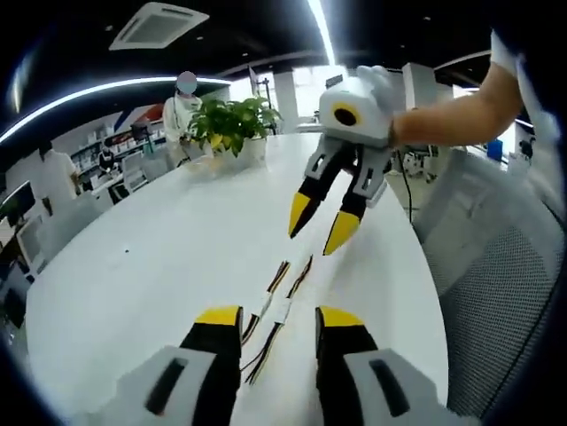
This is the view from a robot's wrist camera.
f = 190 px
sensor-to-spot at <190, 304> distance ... 8 inches
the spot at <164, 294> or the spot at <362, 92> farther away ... the spot at <164, 294>
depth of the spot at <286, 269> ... 10 inches
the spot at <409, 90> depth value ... 116 inches
